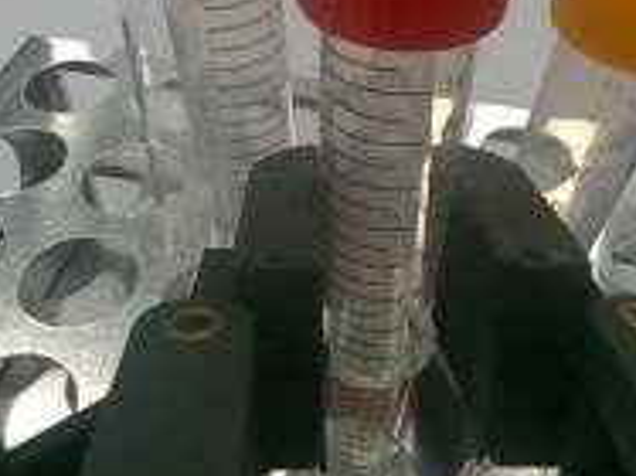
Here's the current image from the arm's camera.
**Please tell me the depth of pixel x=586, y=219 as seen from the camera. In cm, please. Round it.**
Looks like 9 centimetres.

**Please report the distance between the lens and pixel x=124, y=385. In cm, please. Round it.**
Approximately 6 centimetres.

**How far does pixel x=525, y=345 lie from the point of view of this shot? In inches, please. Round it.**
It's roughly 3 inches from the lens.

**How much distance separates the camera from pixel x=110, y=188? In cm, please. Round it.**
13 centimetres from the camera.

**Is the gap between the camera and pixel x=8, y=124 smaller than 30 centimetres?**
yes

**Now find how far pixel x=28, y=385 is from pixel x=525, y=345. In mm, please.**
Roughly 74 millimetres in a straight line.

